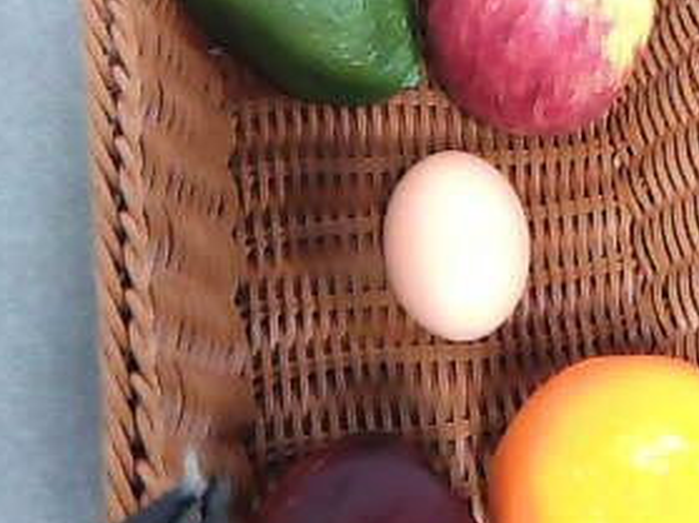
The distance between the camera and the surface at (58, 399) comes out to 35.1 cm.
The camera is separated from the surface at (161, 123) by 33.1 cm.
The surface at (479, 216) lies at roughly 32.6 cm from the camera.
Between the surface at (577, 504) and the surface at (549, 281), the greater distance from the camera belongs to the surface at (549, 281).
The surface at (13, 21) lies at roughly 39.4 cm from the camera.
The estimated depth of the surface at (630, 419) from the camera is 28.7 cm.
